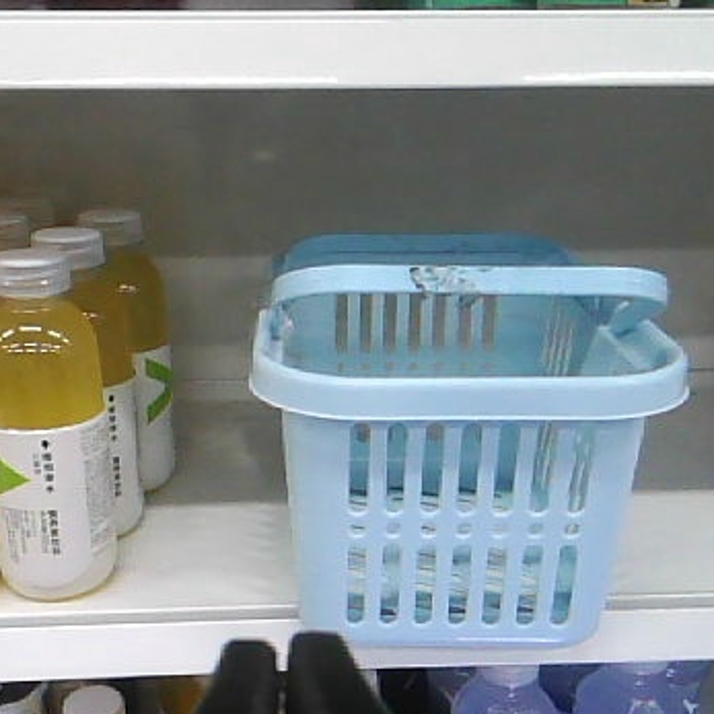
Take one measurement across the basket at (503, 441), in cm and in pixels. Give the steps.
Physical size ≈ 15.8 cm
Endpoints: (284, 441), (638, 441)
Size in the image = 638 - 284 = 354 px
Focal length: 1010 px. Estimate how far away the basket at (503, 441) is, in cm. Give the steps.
Distance = focal length * physical size / size in the image = 1010 * 15.8 / 354 = 45.1 cm
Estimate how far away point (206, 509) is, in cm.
66.3
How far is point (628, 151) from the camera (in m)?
0.805
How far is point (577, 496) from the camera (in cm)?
47.2
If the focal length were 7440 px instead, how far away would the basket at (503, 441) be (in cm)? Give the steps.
Distance = focal length * physical size / size in the image = 7440 * 15.8 / 354 = 332.1 cm
